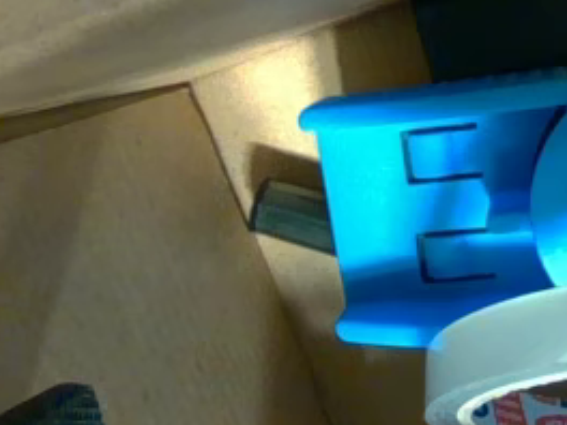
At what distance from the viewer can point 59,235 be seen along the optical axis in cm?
13.0

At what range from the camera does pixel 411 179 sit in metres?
0.138

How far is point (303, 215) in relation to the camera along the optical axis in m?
0.170

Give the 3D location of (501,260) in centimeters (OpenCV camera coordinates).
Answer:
(4.4, 1.0, 13.6)

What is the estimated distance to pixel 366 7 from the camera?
14.6cm

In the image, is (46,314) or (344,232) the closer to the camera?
(46,314)

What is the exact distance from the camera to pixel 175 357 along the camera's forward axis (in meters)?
0.149

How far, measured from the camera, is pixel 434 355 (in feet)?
0.431

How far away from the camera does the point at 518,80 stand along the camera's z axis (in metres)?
0.124

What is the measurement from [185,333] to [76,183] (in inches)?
1.55

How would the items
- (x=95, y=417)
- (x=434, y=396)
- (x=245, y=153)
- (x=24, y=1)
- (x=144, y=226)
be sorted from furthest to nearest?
(x=245, y=153) → (x=144, y=226) → (x=434, y=396) → (x=95, y=417) → (x=24, y=1)

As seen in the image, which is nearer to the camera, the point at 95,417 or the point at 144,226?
the point at 95,417

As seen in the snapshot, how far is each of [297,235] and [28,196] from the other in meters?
0.065

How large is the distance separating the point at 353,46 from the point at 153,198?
0.057 meters

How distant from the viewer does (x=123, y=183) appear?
14.9 centimetres

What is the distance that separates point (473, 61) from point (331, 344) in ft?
0.289

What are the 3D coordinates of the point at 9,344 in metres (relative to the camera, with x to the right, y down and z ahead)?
(-0.040, 0.019, 0.114)

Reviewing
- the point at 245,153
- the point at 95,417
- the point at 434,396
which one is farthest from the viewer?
the point at 245,153

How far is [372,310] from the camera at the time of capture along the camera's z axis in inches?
5.90

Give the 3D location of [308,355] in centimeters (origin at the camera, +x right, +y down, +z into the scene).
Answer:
(0.7, 3.9, 19.4)

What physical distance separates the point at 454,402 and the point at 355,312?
1.29 inches

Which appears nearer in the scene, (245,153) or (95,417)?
(95,417)

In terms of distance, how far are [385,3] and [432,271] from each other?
0.192 ft
